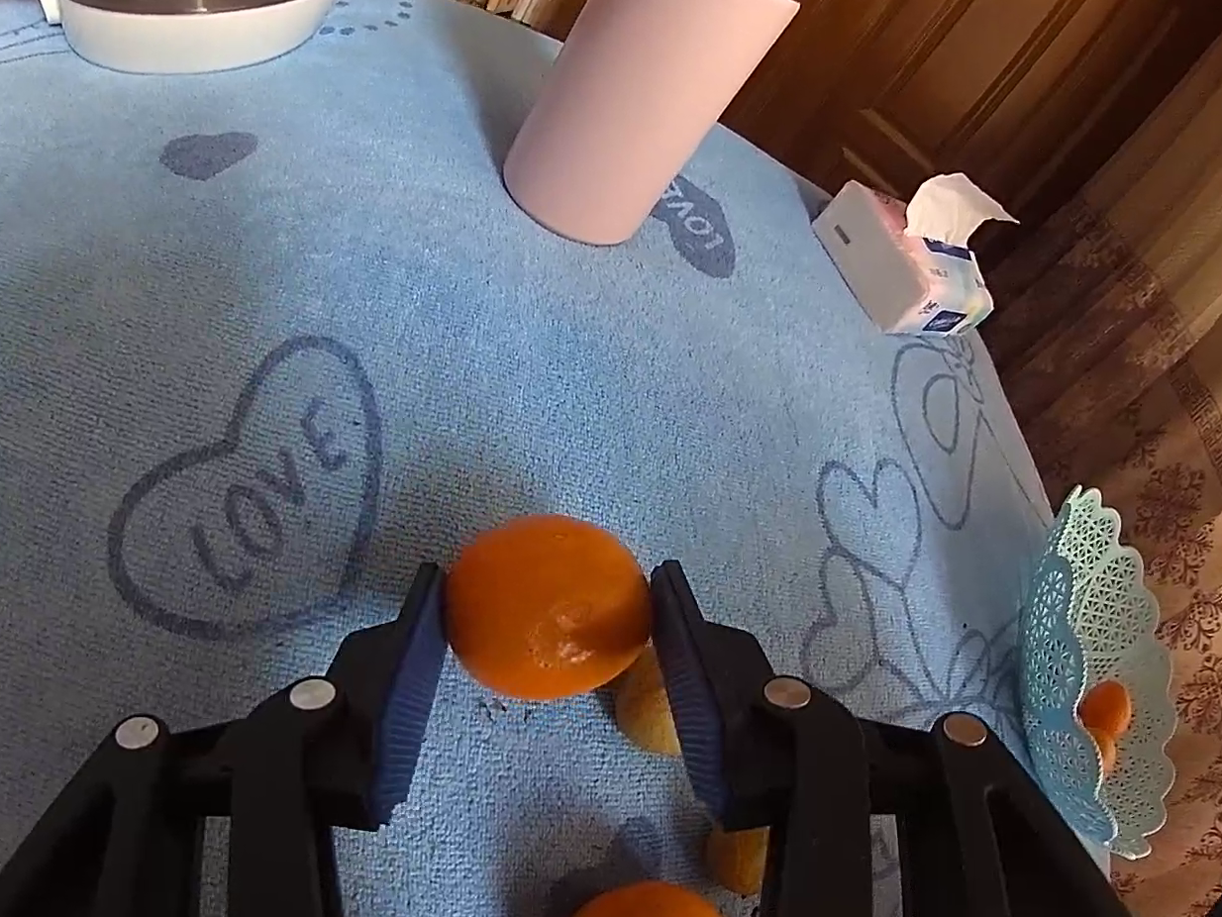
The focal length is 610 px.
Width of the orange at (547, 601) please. approximately 4.0 centimetres
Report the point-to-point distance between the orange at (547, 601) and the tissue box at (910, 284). approximately 30.8 centimetres
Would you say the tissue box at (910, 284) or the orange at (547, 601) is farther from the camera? the tissue box
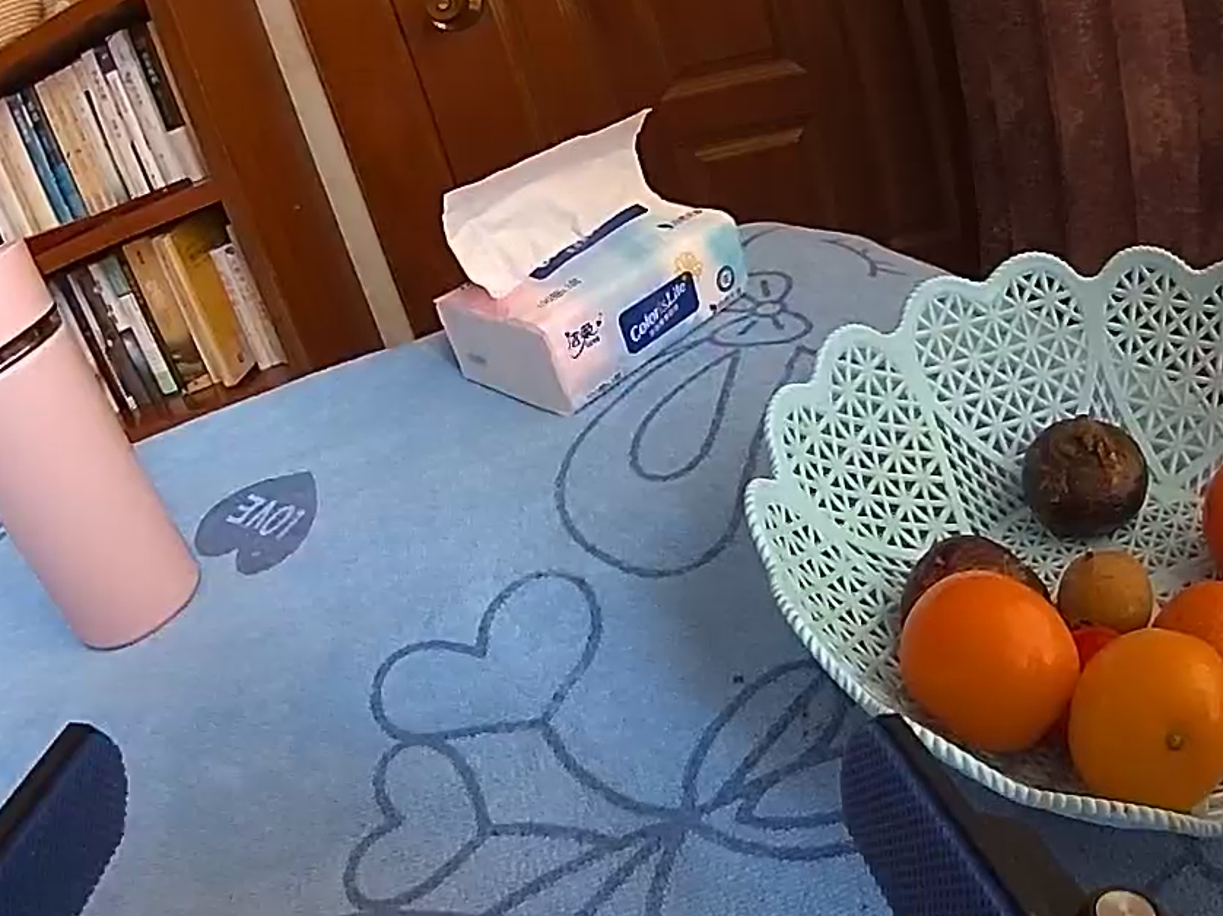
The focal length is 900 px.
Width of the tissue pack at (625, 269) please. approximately 14.5 centimetres
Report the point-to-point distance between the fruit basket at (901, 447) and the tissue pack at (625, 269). approximately 17.1 centimetres
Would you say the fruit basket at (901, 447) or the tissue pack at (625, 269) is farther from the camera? the tissue pack
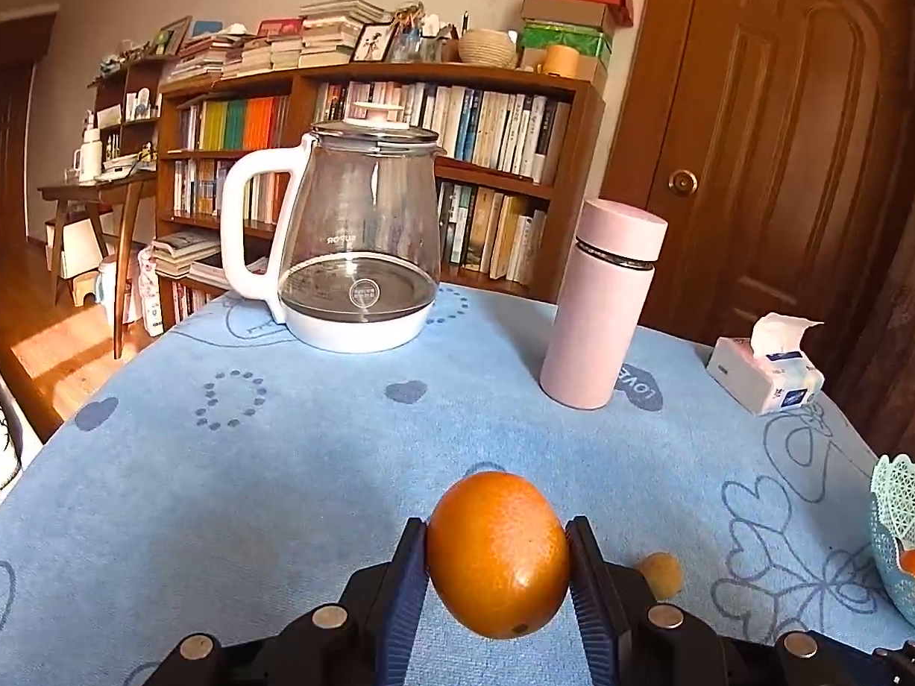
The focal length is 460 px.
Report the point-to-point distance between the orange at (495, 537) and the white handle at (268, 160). approximately 34.7 centimetres
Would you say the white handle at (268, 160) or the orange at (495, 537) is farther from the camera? the white handle
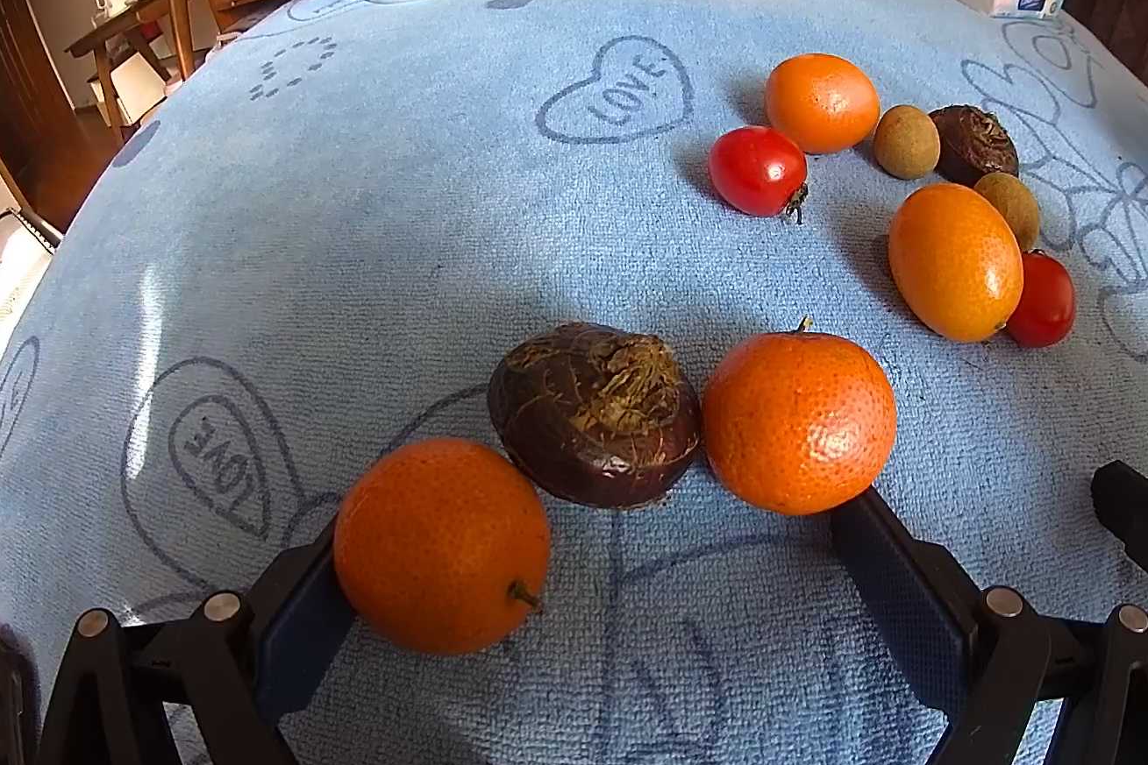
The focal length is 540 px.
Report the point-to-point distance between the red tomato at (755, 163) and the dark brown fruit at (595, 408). approximately 9.1 centimetres
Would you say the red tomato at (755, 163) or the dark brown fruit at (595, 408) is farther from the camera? the red tomato
